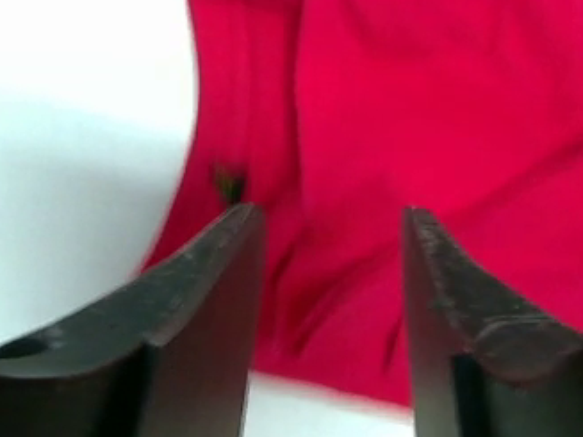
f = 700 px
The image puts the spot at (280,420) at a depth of 317mm.
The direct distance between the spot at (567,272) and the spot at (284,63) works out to 151mm.
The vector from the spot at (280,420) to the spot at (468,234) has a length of 115mm.
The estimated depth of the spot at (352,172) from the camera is 283mm.
